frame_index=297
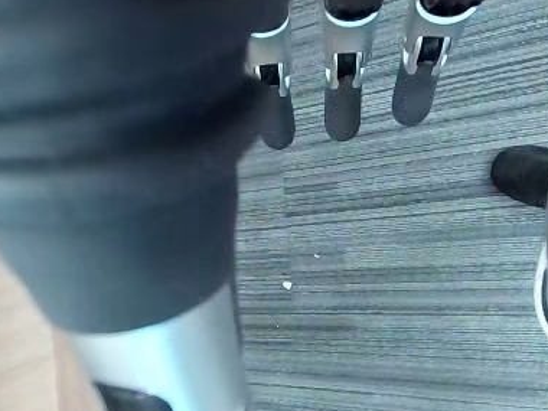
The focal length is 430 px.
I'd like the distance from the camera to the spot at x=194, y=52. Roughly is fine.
5cm
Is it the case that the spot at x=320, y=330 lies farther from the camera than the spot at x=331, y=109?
yes
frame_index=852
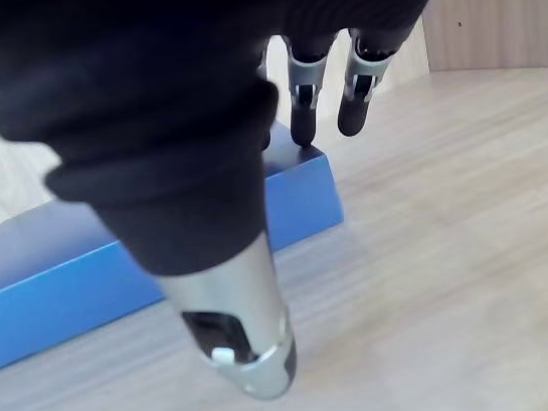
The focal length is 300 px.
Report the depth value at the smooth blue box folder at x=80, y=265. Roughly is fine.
13cm
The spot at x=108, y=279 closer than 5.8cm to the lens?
no
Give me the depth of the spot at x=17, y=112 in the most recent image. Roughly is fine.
4cm
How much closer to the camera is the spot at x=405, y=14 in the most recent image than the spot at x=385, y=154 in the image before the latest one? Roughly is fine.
54cm
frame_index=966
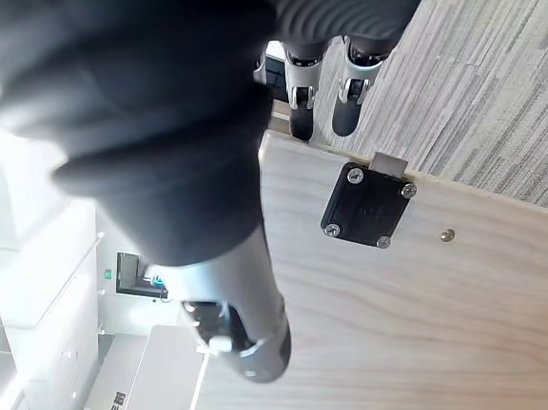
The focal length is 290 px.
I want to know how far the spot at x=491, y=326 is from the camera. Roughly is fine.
20cm
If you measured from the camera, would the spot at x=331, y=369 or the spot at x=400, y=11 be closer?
the spot at x=400, y=11
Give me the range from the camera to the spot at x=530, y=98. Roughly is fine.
84cm
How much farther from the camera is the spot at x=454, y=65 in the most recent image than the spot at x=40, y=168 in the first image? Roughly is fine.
112cm
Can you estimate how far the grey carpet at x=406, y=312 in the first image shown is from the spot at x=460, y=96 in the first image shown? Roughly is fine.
29cm
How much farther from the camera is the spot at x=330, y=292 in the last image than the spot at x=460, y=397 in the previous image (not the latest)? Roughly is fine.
11cm
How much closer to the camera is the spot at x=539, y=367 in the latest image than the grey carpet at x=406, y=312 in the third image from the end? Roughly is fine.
38cm
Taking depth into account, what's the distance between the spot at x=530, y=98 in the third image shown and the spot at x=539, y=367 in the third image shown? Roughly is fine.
94cm
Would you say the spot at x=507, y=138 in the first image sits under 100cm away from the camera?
yes
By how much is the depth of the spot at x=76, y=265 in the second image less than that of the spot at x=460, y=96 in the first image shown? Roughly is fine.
44cm
